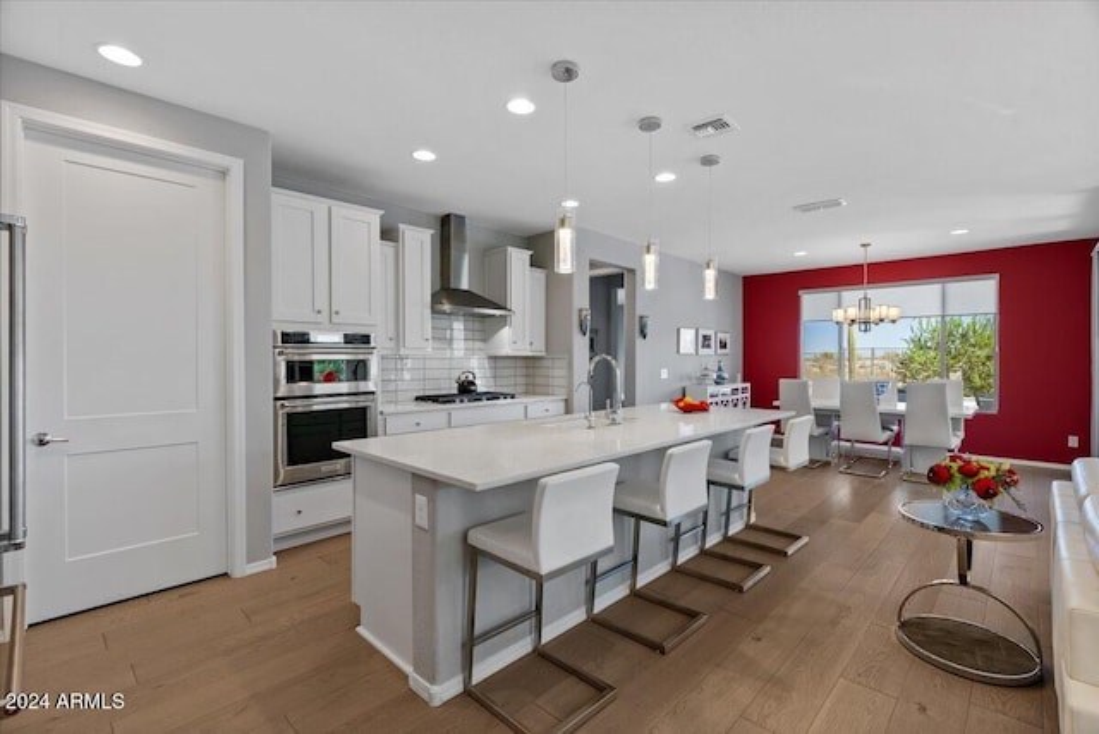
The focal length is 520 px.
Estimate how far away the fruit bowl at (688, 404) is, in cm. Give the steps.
Edge pixels: (673, 404), (709, 404)
Real span: about 26.1 cm
Apparent span = 709 - 673 = 36 px
Distance from the camera = focal length * real span / apparent span = 520 * 26.1 / 36 = 377.0 cm
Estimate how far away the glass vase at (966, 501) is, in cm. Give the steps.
Edge pixels: (943, 503), (988, 503)
Real span: about 21.5 cm
Apparent span = 988 - 943 = 45 px
Distance from the camera = focal length * real span / apparent span = 520 * 21.5 / 45 = 248.4 cm
